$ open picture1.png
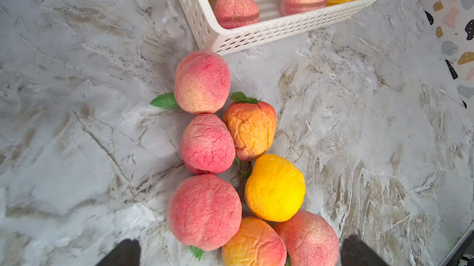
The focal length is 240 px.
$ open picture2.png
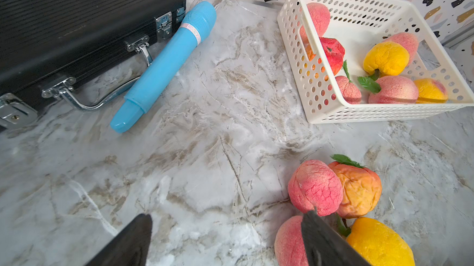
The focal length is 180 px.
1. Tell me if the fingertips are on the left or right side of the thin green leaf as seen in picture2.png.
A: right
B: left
B
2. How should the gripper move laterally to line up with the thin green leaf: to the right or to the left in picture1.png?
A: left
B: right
A
